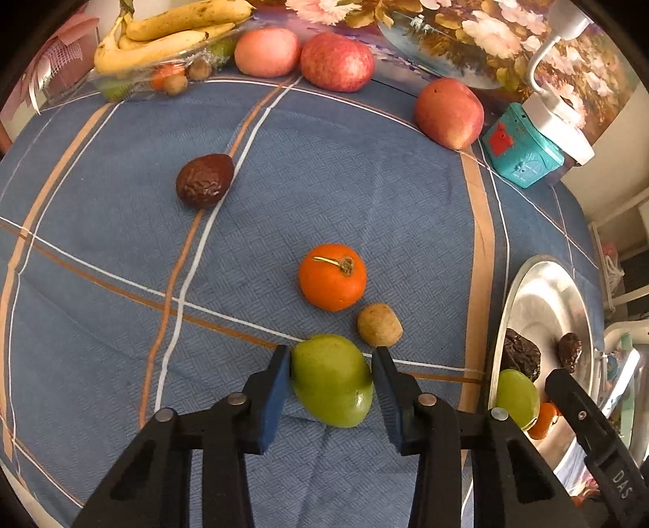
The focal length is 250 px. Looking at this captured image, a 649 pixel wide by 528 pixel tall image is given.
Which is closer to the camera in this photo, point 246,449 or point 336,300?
point 246,449

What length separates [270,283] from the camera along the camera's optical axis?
138 millimetres

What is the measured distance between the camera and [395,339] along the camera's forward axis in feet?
0.422

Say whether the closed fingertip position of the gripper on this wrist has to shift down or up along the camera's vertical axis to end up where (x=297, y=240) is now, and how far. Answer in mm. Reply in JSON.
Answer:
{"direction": "up", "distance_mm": 62}

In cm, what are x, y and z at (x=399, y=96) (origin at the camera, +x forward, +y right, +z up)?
(22.3, 8.4, 22.2)

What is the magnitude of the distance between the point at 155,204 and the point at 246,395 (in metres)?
0.139

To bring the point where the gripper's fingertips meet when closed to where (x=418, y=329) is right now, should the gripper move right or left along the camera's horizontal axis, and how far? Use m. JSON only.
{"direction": "right", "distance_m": 0.057}

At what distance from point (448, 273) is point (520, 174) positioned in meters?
0.199

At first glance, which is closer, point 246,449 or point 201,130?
point 246,449

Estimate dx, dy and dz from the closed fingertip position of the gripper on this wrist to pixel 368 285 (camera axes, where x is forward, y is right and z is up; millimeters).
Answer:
(19, 25, 34)

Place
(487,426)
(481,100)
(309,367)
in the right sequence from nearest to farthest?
(487,426)
(309,367)
(481,100)

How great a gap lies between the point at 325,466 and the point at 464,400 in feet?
0.341

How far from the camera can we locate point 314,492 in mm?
111

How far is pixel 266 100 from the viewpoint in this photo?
17.2 centimetres

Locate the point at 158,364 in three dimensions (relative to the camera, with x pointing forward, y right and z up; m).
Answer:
(0.112, -0.096, -0.044)

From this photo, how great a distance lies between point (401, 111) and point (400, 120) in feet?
0.070

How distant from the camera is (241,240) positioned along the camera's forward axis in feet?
0.462

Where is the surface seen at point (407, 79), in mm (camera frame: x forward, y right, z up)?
(213, 96, 249)

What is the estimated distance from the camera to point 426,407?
0.071m

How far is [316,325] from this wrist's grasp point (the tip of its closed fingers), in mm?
15

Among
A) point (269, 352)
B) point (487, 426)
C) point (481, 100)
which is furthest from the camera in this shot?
point (481, 100)

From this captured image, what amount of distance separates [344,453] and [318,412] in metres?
0.041

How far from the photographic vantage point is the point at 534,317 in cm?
18.0

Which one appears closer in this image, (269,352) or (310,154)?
(269,352)

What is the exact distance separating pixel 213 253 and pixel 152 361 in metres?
0.074

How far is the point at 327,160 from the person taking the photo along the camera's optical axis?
0.540 ft

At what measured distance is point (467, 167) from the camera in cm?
20.3
